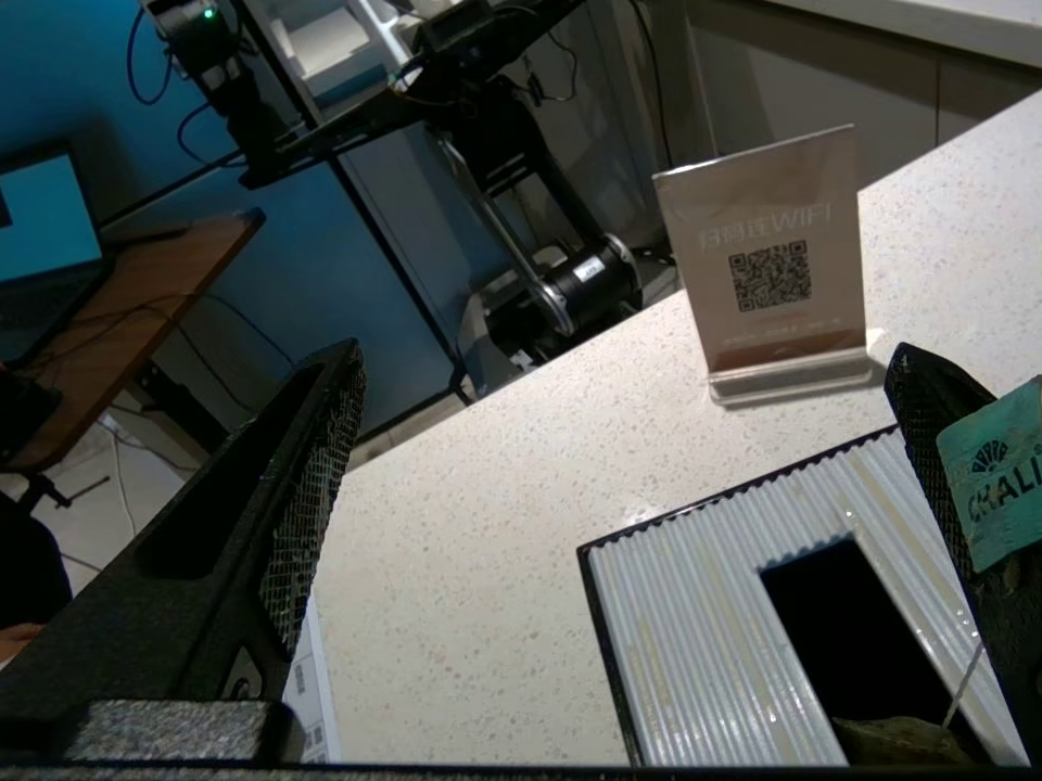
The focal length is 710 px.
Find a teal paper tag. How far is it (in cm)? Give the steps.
Position in the image: (1006, 477)
Edges: (987, 405), (1029, 544)
Apparent size = √((1029 − 987)² + (544 − 405)²) = 145 px
Real size ≈ 1.9 cm
Distance from the camera = focal length × real size ÷ apparent size = 710 × 1.9 ÷ 145 = 9.3 cm
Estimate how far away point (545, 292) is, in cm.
128.1
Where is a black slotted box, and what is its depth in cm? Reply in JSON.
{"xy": [699, 628], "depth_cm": 20.3}
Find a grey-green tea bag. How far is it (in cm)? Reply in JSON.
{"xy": [894, 740], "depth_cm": 17.0}
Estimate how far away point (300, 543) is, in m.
0.10
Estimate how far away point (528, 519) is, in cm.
45.0
